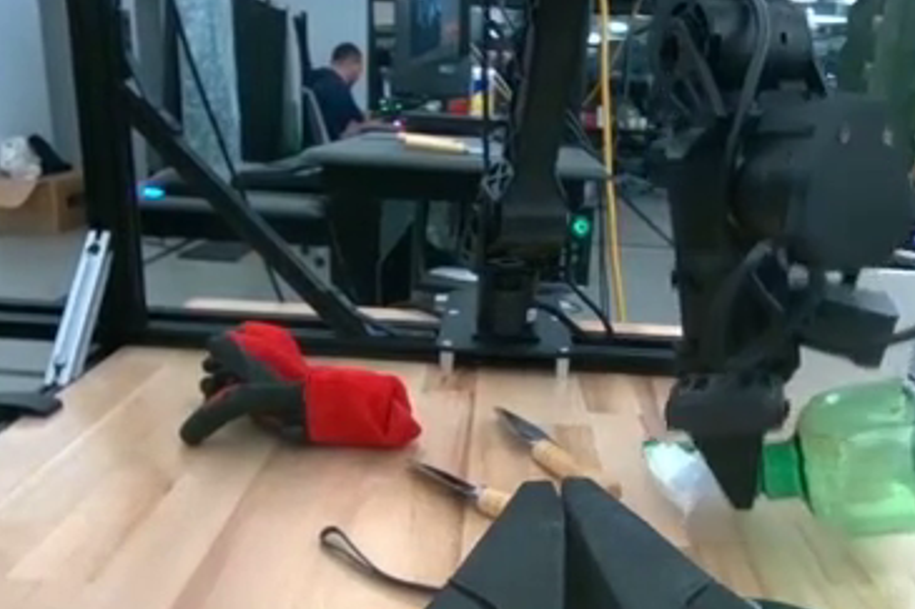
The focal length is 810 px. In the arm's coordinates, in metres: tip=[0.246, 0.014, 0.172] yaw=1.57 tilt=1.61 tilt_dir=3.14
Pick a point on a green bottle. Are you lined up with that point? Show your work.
Green bottle: at (856, 459)
Spot straight below the gripper: below the image
Offset right in the image ≈ 0.215 m
Offset up in the image ≈ 0.327 m
Image right, in the arm's axes = (cos(yaw), sin(yaw)) = (cos(1.57), sin(1.57)) = (0.001, 1.000)
Image up, in the arm's axes = (-sin(yaw), cos(yaw)) = (-1.000, 0.001)
Move = offset right × image right + offset up × image up = 0.215 × (0.001, 1.000) + 0.327 × (-1.000, 0.001) = (-0.327, 0.215) m
New position = tip + move = (0.246, 0.014) + (-0.327, 0.215) = (-0.081, 0.229) m
Distance to move = √((-0.327)² + 0.215²) = 0.391 m
Lined up (within 0.02 m)? 0.391 ≥ 0.02, so no
